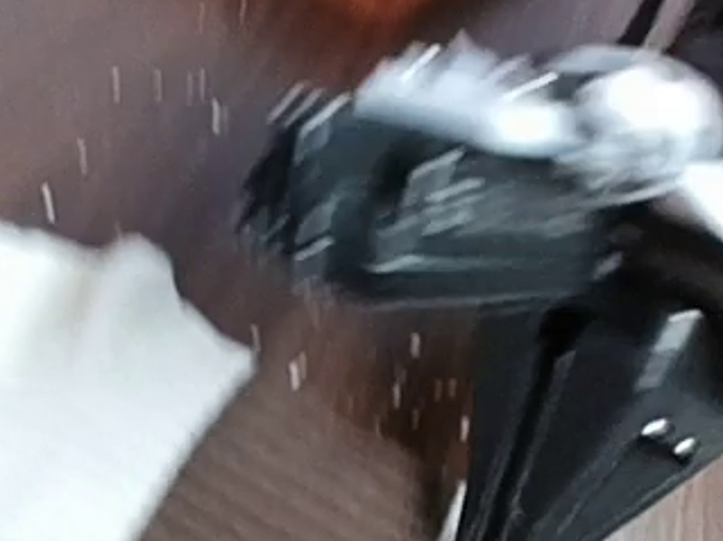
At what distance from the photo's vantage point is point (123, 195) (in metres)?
0.227

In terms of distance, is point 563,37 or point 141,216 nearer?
point 141,216

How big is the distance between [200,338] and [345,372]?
4.2 cm

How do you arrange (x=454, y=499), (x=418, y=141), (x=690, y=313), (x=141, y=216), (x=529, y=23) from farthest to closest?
(x=529, y=23)
(x=141, y=216)
(x=454, y=499)
(x=690, y=313)
(x=418, y=141)

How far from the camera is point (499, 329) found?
0.169 meters

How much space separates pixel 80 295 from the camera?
0.191 meters

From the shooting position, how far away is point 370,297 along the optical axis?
0.103 meters

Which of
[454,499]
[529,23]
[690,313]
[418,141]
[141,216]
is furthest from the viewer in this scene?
[529,23]

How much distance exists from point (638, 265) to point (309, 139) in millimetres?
81

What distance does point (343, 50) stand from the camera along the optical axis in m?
0.291

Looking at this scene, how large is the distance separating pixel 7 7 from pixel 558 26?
246 mm

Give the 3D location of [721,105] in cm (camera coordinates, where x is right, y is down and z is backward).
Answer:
(8.1, -3.8, -15.6)

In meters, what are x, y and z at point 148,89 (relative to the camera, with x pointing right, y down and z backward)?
(-0.074, -0.063, -0.254)

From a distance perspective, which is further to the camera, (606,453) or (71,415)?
(71,415)

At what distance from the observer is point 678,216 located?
144 mm

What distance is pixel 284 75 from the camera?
0.899ft

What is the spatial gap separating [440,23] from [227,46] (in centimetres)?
9.7

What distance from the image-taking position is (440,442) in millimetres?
209

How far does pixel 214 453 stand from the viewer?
189mm

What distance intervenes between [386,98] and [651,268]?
75mm

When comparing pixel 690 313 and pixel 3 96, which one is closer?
pixel 690 313

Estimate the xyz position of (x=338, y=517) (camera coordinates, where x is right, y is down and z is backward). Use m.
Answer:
(-0.006, 0.063, -0.187)

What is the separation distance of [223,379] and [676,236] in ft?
0.396
